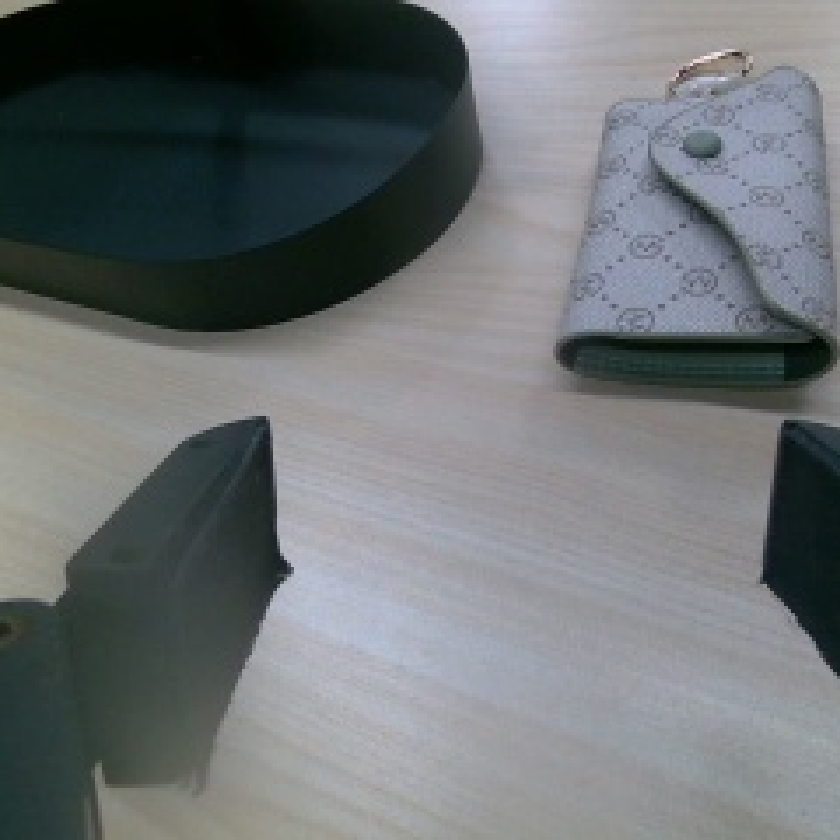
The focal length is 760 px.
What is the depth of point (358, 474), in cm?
19.6
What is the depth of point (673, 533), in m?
0.17
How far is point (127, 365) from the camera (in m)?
0.24
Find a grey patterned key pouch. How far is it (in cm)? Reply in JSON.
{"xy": [705, 285], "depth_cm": 18.4}
